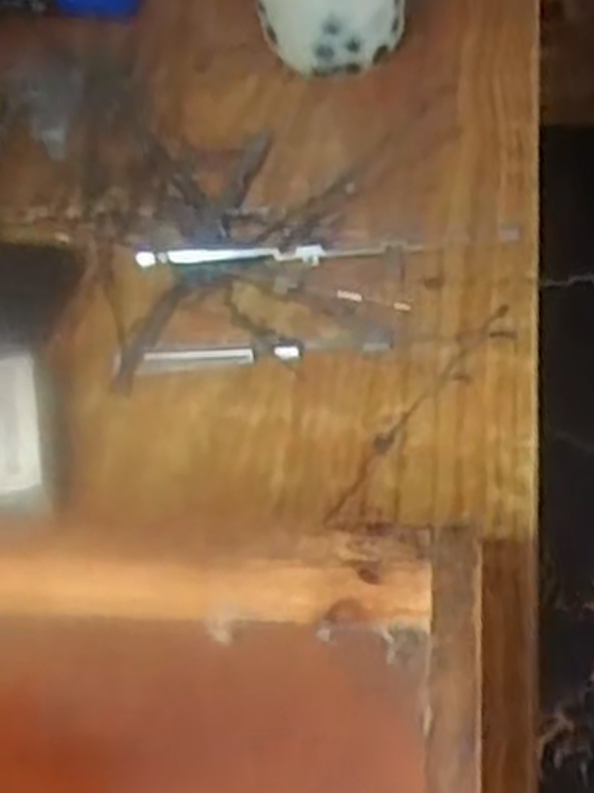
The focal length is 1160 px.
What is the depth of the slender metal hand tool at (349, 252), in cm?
42.2
